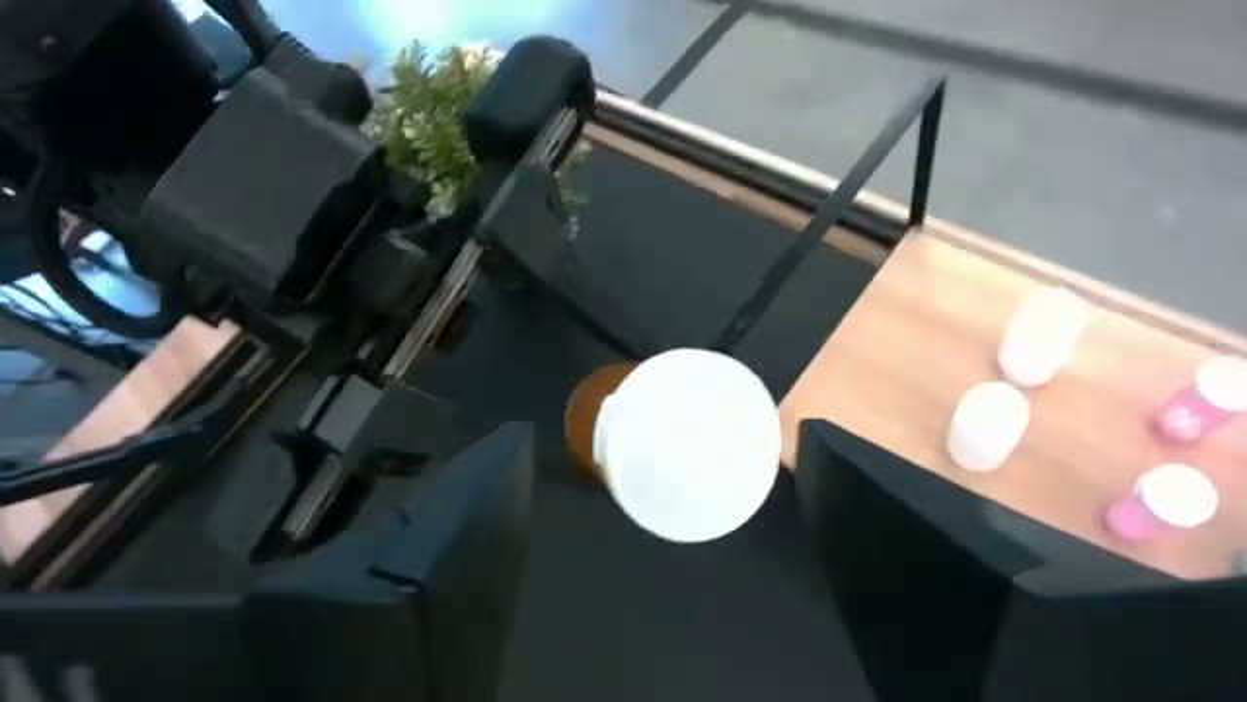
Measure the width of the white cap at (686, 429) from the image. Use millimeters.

Approximately 42 mm.

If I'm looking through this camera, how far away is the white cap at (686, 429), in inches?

Approximately 5.6 in.

